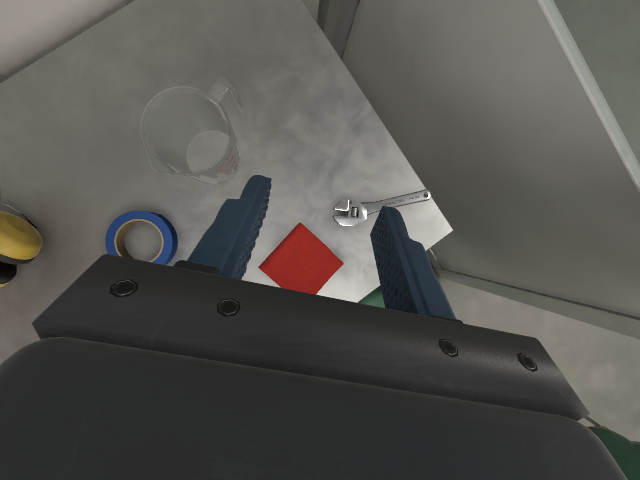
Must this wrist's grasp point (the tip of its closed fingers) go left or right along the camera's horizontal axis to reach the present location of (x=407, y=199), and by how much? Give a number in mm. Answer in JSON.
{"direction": "right", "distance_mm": 174}

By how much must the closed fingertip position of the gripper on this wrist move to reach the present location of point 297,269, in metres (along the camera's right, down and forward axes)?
(-0.046, 0.075, 0.399)

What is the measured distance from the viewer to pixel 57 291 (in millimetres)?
508

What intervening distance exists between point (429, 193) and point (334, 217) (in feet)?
0.668

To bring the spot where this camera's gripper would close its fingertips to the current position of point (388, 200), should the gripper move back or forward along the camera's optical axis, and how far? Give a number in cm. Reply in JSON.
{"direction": "forward", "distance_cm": 40.8}

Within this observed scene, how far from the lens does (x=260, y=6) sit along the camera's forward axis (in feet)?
1.737

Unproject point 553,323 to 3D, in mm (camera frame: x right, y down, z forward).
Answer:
(1266, 453, 1519)

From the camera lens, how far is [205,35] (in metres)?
0.521

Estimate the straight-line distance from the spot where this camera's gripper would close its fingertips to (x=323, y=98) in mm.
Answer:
474

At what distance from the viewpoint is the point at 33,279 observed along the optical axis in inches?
19.80

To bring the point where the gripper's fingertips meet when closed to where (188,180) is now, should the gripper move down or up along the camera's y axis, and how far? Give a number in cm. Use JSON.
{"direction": "up", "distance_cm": 9.4}

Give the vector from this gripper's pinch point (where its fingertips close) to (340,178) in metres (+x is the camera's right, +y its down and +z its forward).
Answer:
(0.039, -0.105, 0.406)

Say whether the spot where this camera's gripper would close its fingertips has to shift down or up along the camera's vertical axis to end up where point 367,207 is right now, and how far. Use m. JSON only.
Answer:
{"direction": "up", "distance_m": 0.047}

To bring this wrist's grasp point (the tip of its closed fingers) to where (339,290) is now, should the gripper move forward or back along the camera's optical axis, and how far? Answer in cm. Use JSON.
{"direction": "forward", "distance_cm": 41.4}

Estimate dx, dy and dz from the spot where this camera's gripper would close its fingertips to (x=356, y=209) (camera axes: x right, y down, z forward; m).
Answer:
(0.070, -0.042, 0.398)

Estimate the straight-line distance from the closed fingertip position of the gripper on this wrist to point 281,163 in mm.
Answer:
421

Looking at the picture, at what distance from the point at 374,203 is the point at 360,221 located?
4.7 centimetres

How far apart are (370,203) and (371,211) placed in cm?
1.6

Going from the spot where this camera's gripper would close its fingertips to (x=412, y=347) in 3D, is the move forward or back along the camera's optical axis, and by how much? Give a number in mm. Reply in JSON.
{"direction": "back", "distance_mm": 89}

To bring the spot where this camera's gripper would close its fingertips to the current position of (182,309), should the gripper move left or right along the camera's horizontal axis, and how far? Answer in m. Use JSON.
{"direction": "left", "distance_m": 0.029}
